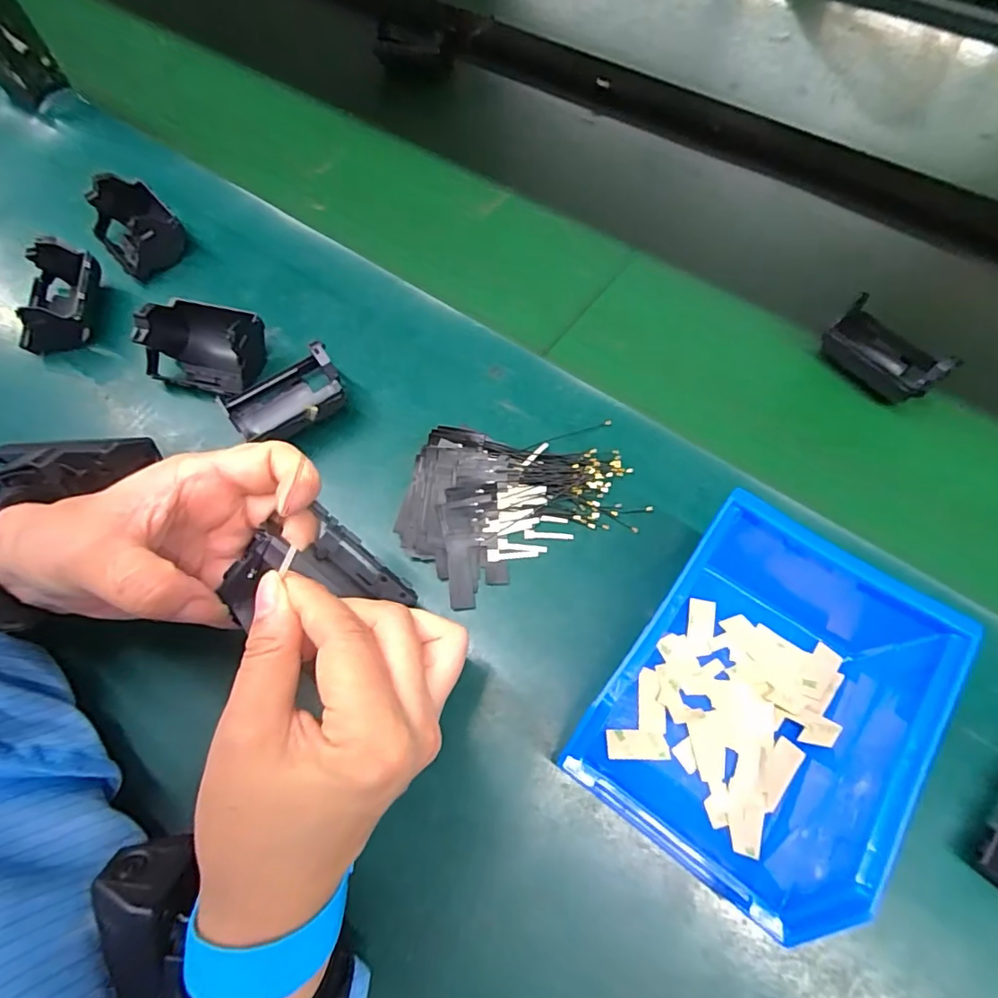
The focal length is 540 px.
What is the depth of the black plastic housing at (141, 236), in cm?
40.6
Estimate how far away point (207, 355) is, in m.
0.34
